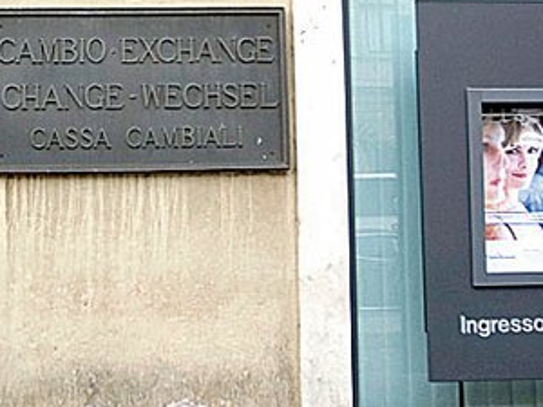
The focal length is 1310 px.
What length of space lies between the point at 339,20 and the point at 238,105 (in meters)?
0.68

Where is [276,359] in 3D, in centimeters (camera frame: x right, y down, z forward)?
(2, 77, 663)

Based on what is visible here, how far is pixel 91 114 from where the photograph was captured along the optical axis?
6475 mm

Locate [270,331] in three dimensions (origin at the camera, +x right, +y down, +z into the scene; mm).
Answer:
(-10, 639, 6622)

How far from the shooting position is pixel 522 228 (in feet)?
23.2

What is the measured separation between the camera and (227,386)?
659cm

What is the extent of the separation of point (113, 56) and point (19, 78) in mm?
485

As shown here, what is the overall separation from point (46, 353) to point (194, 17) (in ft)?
6.05

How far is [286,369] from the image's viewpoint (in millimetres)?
6636

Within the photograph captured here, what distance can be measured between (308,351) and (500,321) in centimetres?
102

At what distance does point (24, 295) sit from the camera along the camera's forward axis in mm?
6407

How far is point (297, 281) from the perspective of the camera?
663cm

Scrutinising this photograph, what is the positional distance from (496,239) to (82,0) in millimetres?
2493

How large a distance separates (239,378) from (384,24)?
6.74ft

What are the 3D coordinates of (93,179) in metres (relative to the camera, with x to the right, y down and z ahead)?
(-0.89, -0.12, 6.49)

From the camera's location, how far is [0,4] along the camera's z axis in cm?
643

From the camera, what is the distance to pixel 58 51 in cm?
644

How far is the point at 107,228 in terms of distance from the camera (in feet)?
21.3
